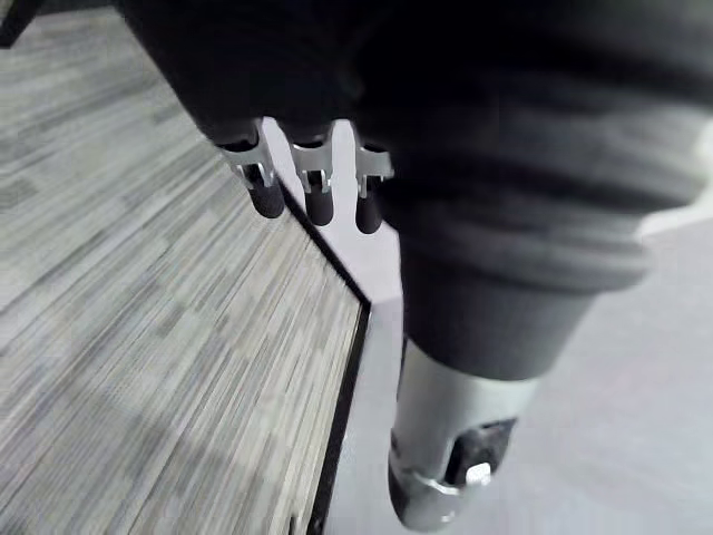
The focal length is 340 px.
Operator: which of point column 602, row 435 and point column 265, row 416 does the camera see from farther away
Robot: point column 265, row 416
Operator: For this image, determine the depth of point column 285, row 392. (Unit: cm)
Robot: 86.7 cm
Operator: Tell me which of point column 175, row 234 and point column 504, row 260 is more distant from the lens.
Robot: point column 175, row 234
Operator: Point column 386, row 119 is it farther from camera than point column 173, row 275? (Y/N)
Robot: N
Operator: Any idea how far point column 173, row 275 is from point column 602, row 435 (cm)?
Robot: 89.1 cm
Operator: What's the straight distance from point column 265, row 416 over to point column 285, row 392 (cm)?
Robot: 9.1 cm
